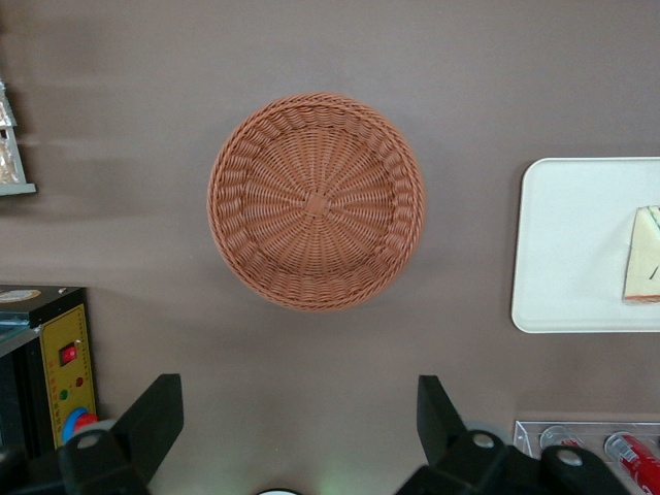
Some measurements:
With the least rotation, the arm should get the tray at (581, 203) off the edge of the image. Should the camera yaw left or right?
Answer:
left
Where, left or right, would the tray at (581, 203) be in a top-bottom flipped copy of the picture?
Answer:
right
